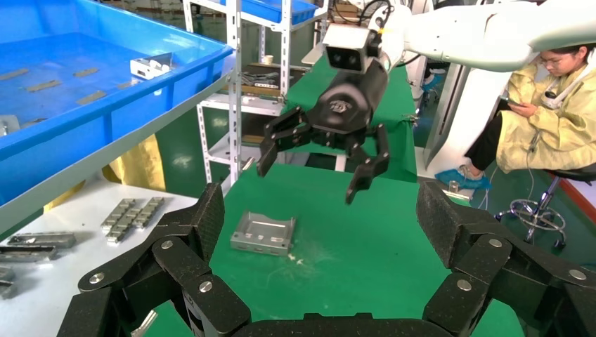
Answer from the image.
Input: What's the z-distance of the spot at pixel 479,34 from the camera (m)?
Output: 0.429 m or so.
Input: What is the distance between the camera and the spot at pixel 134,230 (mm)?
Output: That's 640 mm.
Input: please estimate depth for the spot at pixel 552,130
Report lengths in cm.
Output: The depth is 139.6 cm.
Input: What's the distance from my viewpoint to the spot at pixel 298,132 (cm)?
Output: Close to 34.8 cm.
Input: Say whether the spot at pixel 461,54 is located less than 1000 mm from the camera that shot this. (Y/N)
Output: Y
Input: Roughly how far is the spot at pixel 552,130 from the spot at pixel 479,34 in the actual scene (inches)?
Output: The distance is about 52.4 in.
